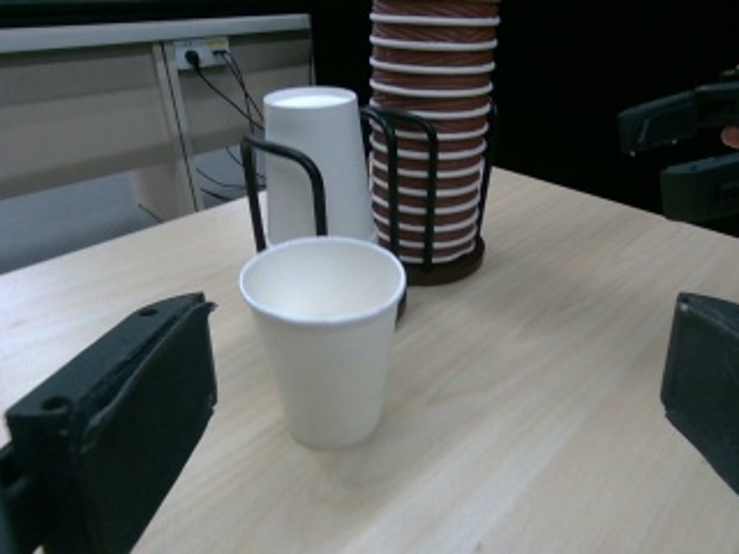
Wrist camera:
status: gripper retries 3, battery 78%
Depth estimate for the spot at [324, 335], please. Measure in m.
0.209

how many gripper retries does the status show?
3 retries

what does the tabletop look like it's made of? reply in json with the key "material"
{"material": "wood"}

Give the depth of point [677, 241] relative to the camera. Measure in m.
0.446

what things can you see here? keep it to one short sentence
white paper cups, a stack of brown and white cups, black wire holders, a table, a power outlet with cables and dark gripper jaws.

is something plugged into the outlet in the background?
yes, a black plug is

